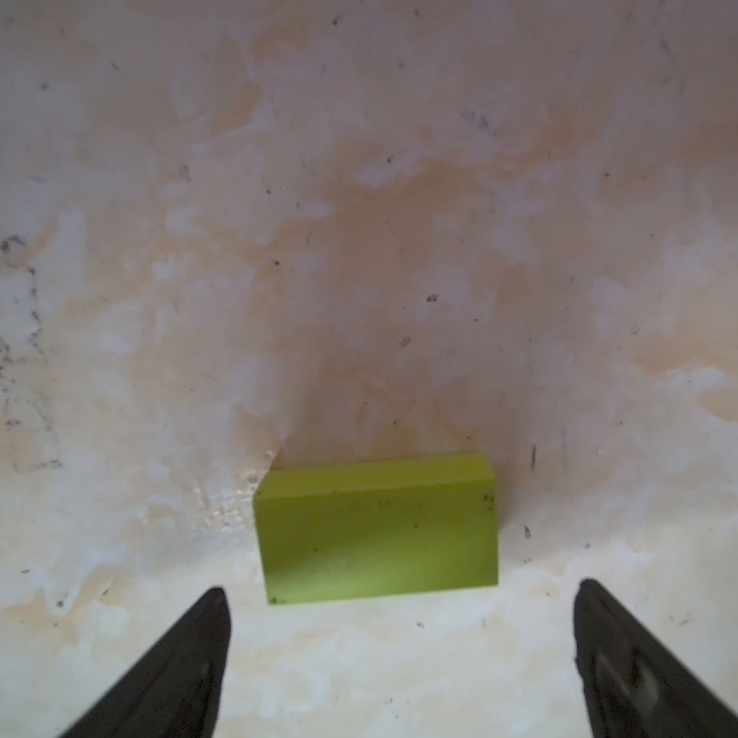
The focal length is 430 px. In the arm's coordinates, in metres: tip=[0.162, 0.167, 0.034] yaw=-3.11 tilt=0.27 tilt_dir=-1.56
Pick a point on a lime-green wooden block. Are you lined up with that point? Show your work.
Lime-green wooden block: pixel (388, 527)
Going straight down, the gripper lands at: (395, 578)
Error right in the image ≈ -0.002 m
Error up in the image ≈ 0.014 m
Image right, in the arm's axes = (cos(yaw), sin(yaw)) = (cos(-3.11), sin(-3.11)) = (-1.000, -0.032)
Image up, in the arm's axes = (-sin(yaw), cos(yaw)) = (0.032, -1.000)
Move = error right * image right + error up * image up = -0.002 * (-1.000, -0.032) + 0.014 * (0.032, -1.000) = (0.002, -0.014) m
Goal = tip + move = (0.162, 0.167) + (0.002, -0.014) = (0.164, 0.153) m
Distance to move = sqrt(0.002^2 + (-0.014)^2) = 0.014 m
Lined up (within 0.02 m)? 0.014 < 0.02, so yes
